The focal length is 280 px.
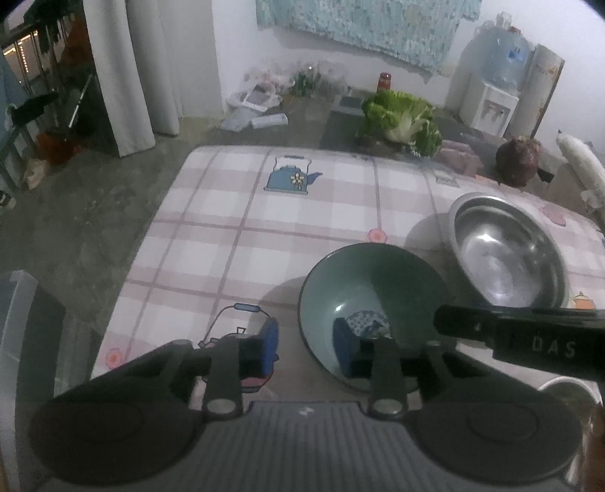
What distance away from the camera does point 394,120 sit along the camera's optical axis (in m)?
0.432

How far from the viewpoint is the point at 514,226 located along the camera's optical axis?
0.275 m

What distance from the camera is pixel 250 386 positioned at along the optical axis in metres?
0.200

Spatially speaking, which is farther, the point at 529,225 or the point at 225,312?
the point at 529,225

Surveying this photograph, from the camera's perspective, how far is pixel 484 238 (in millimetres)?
294

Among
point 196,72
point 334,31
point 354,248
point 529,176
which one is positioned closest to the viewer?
point 354,248

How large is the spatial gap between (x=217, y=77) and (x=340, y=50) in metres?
0.834

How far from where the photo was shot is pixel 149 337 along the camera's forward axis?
21.7cm

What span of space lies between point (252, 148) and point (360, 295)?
0.267 meters

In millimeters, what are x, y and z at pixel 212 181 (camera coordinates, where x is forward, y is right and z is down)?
(333, -115, -95)

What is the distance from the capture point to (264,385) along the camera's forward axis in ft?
0.659

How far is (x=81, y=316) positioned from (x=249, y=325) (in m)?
0.860

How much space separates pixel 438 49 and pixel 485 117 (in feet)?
1.755

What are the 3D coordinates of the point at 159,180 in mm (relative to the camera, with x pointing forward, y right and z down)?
(1078, -625, -334)

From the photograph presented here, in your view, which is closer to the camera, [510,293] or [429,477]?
[429,477]

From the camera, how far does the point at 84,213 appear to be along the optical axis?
0.970 m

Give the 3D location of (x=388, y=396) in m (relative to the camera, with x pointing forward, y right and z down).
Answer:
(0.062, 0.021, 0.035)

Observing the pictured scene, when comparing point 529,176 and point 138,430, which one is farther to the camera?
point 529,176

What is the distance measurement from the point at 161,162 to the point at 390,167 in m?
1.159

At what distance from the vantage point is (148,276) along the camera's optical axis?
254mm

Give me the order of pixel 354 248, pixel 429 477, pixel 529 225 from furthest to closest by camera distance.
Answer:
1. pixel 529 225
2. pixel 354 248
3. pixel 429 477

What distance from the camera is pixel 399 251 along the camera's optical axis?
0.206m

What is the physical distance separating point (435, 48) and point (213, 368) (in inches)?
78.88
